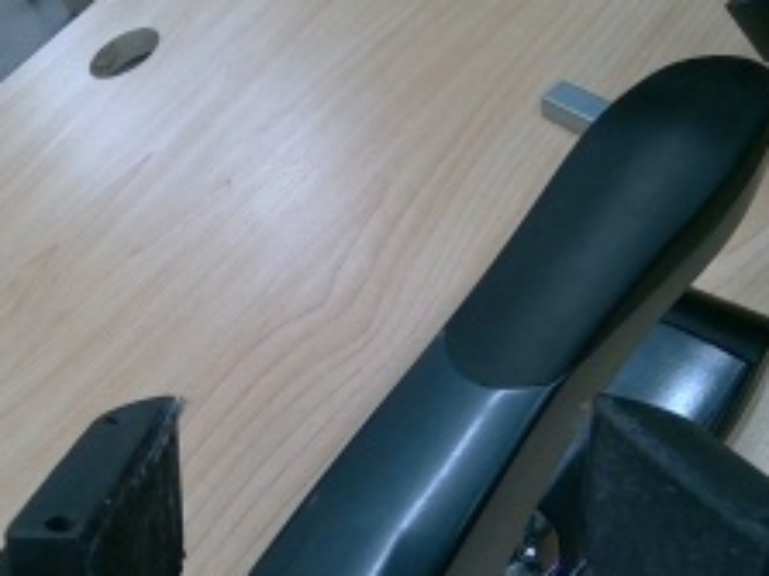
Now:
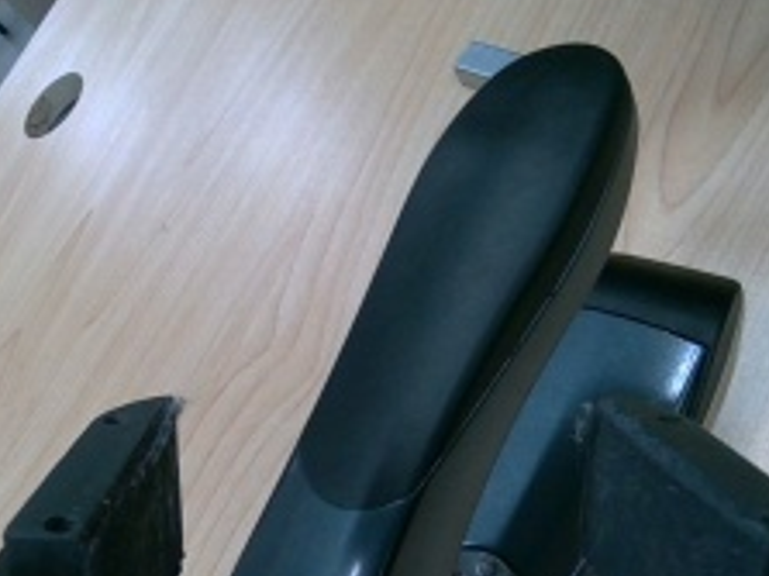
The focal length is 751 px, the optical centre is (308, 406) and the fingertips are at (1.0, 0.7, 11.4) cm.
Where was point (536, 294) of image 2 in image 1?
[678, 250]
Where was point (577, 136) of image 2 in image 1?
[737, 129]
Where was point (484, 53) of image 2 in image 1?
[571, 92]
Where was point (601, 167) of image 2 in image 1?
[750, 160]
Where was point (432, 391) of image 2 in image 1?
[585, 299]
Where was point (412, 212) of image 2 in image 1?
[575, 162]
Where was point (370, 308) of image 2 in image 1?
[532, 228]
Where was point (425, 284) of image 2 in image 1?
[587, 213]
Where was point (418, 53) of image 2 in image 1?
[505, 82]
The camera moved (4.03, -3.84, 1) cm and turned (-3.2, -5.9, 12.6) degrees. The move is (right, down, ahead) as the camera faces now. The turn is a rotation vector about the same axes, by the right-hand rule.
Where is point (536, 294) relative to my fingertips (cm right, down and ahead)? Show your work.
In image 1: (678, 250)
Lens distortion: small
With the camera's turn undone = (678, 250) rotated by (3.2, 5.9, -12.6) degrees = (734, 104)
Shift in x = 734 - 536 = 198 px
Pixels from centre = 734 - 308 = 426 px
Depth = (focal length × move right - pixels from centre × move ahead) / shift = (751 × 4.03 - 426 × 1) / 198 = (3026.53 - 426) / 198 = 2600.53 / 198 = 13.1 cm
Right of the camera = (x - centre x) × depth / focal length = (536 - 308) × 13.1 / 751 = 4.0 cm
Down from the camera = (y - centre y) × depth / focal length = (294 - 406) × 13.1 / 751 = -2.0 cm
From the fingertips = (right, down, depth) - fingertips = (4.0, -2.0, 13.1) - (1.0, 0.7, 11.4) = (3.0, -2.7, 1.7) cm
Between the fingers? no
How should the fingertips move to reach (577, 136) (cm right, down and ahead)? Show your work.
In image 1: (737, 129)
Lens distortion: small
With the camera's turn undone = (737, 129) rotated by (3.2, 5.9, -12.6) degrees = (775, -44)
Shift in x = 775 - 577 = 198 px
Pixels from centre = 775 - 308 = 467 px
Depth = (focal length × move right - pixels from centre × move ahead) / shift = (751 × 4.03 - 467 × 1) / 198 = (3026.53 - 467) / 198 = 2559.53 / 198 = 12.9 cm
Right of the camera = (x - centre x) × depth / focal length = (577 - 308) × 12.9 / 751 = 4.6 cm
Down from the camera = (y - centre y) × depth / focal length = (136 - 406) × 12.9 / 751 = -4.6 cm
From the fingertips = (right, down, depth) - fingertips = (4.6, -4.6, 12.9) - (1.0, 0.7, 11.4) = (3.6, -5.3, 1.5) cm
Between the fingers? no
